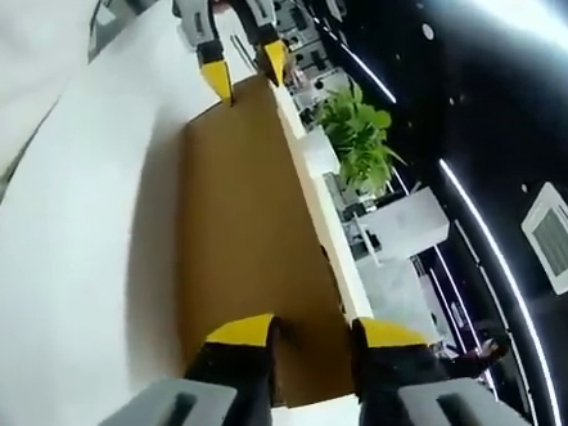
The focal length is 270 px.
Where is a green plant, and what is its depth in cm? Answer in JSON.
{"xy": [355, 128], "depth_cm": 77.5}
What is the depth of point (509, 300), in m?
3.376
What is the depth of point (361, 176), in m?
0.852
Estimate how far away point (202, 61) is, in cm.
21.6
